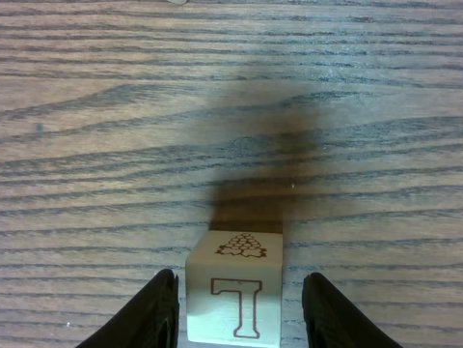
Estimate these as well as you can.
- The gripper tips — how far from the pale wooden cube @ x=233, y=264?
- Something like 0.008 m.
